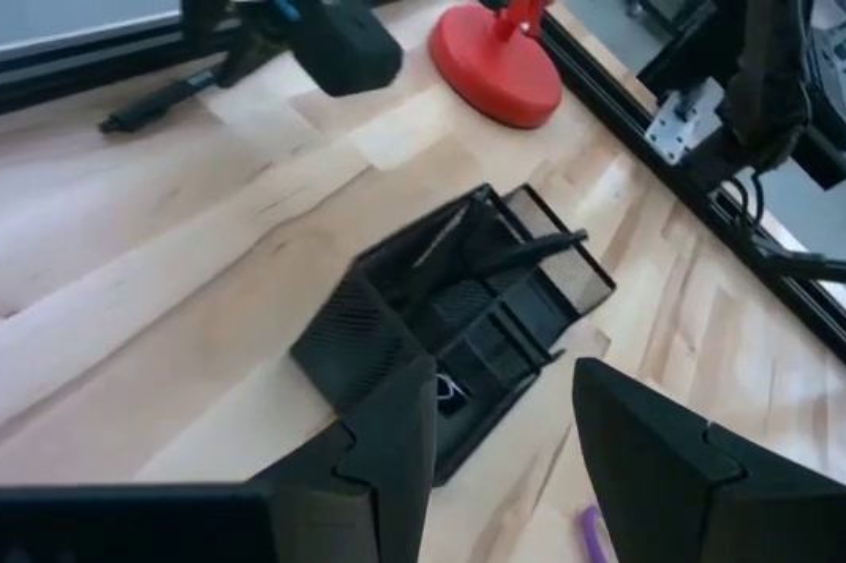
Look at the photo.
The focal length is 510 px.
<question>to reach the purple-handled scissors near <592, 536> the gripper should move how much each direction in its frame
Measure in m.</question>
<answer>0.072 right; 0.203 down; 0.155 forward</answer>
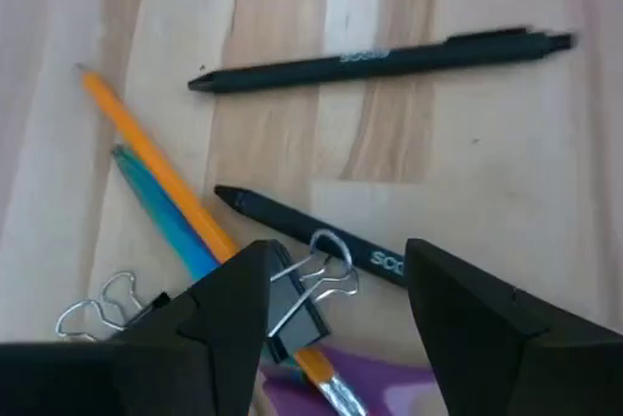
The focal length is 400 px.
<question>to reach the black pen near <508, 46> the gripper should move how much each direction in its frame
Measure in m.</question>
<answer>0.063 right; 0.056 up; 0.059 forward</answer>
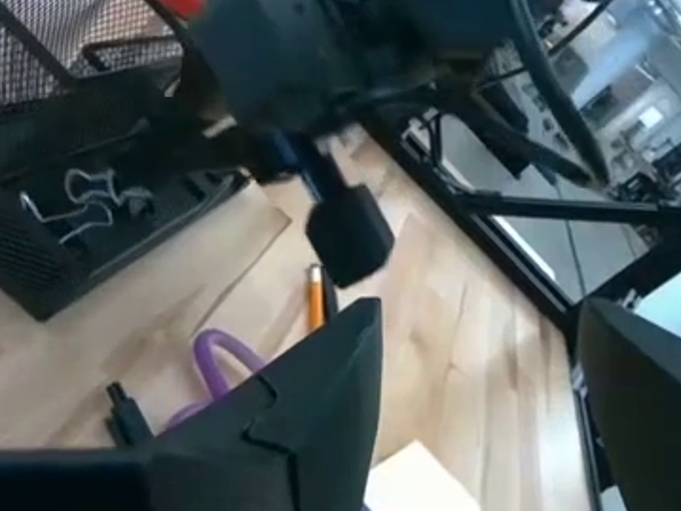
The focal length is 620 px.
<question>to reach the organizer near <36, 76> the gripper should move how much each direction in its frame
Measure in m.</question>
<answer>0.182 left; 0.022 up; 0.174 forward</answer>
